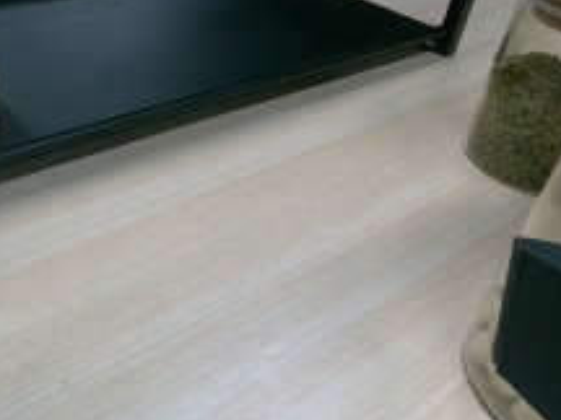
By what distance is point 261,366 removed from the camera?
0.166m

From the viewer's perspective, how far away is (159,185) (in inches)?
9.06

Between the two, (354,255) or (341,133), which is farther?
(341,133)

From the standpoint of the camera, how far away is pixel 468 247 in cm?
22.6

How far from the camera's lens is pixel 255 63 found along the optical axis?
0.308 m

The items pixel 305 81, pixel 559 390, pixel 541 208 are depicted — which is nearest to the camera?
pixel 559 390

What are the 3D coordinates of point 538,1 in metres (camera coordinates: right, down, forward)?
(0.095, -0.078, 0.230)

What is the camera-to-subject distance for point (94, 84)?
0.269 m

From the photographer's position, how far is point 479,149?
26.9 centimetres

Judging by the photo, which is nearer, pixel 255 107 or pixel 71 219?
pixel 71 219

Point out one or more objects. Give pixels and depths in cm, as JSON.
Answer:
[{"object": "black two-tier metal rack", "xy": [89, 50], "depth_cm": 29.9}]

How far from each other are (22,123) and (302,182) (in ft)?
0.408

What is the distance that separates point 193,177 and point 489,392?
0.443ft

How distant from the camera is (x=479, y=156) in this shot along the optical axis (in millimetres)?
269

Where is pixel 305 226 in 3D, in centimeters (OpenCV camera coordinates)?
(0.9, 0.7, 22.2)

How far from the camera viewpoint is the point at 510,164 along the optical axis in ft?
0.842

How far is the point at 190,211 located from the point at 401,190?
0.301 feet

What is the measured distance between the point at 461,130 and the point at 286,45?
0.108 m
